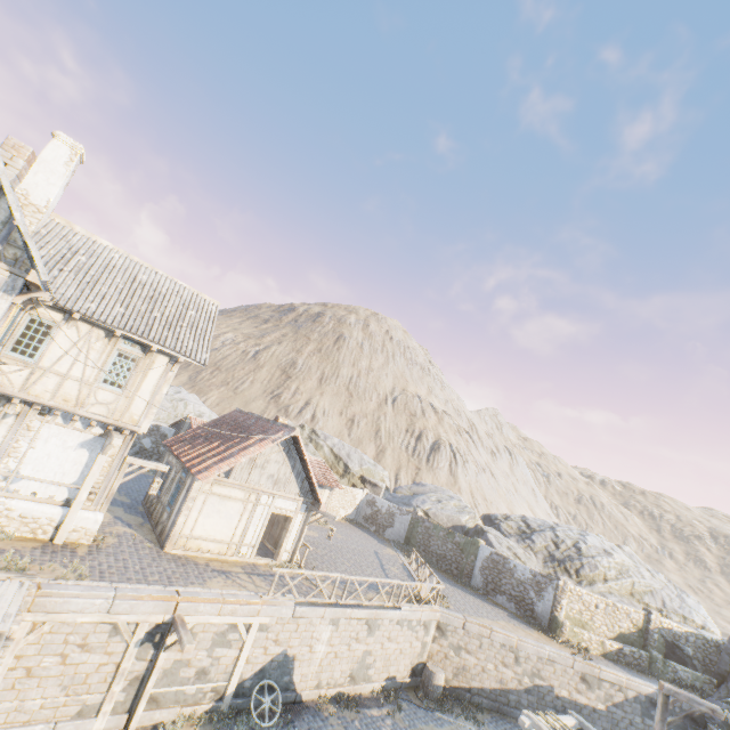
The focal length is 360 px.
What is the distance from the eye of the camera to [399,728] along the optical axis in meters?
14.2

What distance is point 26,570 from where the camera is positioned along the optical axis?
383 inches

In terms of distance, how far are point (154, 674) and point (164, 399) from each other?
27.0m

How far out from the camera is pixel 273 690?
13055 millimetres

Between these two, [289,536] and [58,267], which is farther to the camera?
[289,536]

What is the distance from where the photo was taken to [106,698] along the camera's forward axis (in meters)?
9.89

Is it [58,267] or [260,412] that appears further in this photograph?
[260,412]

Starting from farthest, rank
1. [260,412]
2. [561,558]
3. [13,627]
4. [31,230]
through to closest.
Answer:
[260,412], [561,558], [31,230], [13,627]

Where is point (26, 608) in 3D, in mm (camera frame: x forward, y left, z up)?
(8859, 8209, -5911)

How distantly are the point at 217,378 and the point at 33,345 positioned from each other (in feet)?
190

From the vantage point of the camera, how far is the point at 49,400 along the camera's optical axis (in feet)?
37.7

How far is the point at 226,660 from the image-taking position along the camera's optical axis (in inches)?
472

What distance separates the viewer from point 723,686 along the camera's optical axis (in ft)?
68.2

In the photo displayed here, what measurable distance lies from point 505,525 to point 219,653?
97.0ft

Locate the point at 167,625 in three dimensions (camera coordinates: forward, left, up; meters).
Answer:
(10.88, 5.90, -7.77)

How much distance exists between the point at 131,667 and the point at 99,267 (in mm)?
12730

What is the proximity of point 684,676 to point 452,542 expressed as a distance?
48.1ft

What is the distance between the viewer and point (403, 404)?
76625 mm

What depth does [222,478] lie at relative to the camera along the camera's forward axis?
15.1 metres

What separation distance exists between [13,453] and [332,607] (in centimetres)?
1231

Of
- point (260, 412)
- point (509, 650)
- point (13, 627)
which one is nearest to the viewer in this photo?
point (13, 627)

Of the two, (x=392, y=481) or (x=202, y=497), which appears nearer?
(x=202, y=497)

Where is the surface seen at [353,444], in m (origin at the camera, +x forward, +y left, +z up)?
(60.50, 1.99, -13.14)
